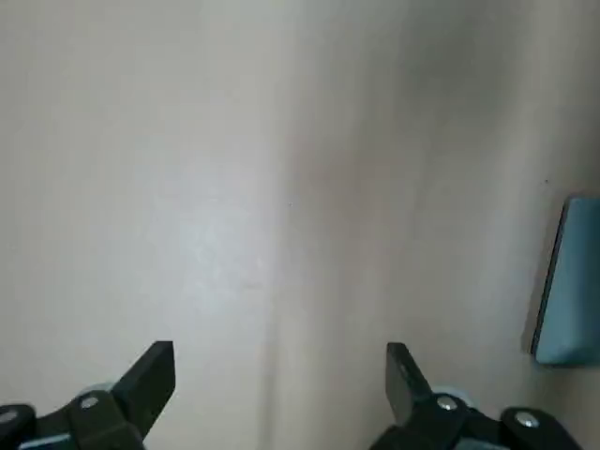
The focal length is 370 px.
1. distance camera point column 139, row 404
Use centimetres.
roughly 11.2 centimetres
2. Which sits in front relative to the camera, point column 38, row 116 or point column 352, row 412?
point column 38, row 116
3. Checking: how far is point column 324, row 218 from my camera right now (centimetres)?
roughly 42.2 centimetres
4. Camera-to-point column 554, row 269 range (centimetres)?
roughly 43.3 centimetres
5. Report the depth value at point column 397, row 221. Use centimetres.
roughly 42.5 centimetres
